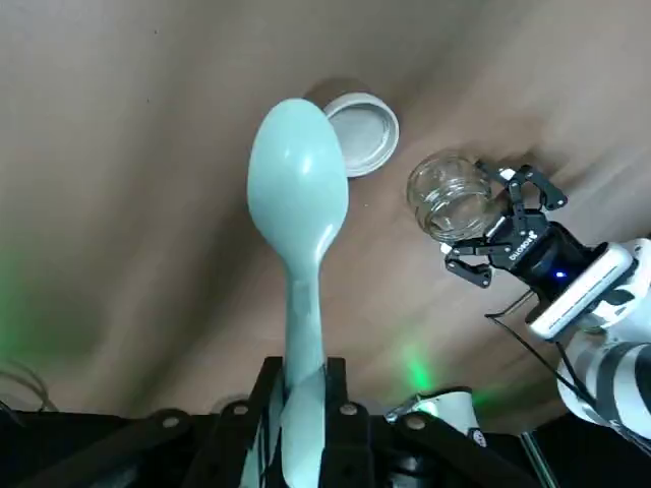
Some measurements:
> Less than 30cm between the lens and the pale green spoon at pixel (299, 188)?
yes
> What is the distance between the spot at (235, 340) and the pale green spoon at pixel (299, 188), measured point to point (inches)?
About 20.1in.
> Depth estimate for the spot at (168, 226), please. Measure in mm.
Maybe 438mm.
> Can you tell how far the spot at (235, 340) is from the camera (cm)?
Roughly 62.2cm from the viewpoint.
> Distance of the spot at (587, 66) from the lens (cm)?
I'd estimate 39.7cm.
